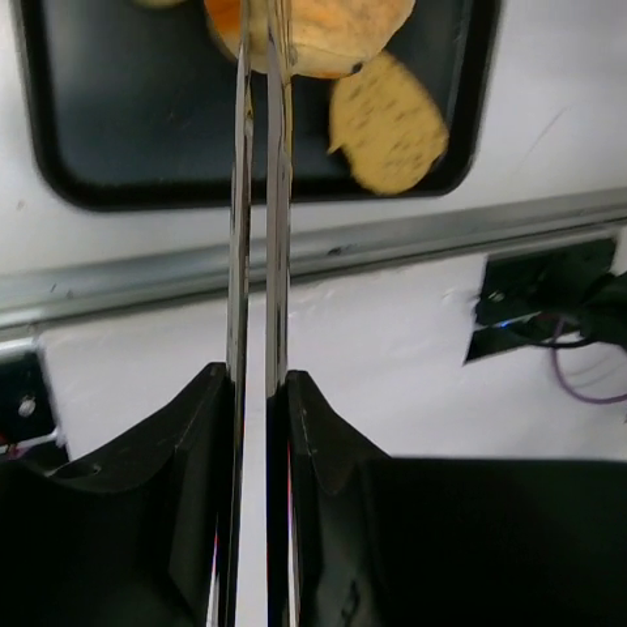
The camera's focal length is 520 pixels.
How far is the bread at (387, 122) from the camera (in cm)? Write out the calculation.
True size ~ 8.0 cm
Endpoints: (347, 159), (425, 89)
Size in pixels = sqrt((425 - 347)**2 + (159 - 89)**2) = 105 px
Distance = focal length * true size / size in pixels = 520 * 8.0 / 105 = 39.6 cm
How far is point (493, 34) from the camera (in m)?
0.395
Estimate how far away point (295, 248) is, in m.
0.430
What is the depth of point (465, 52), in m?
0.410
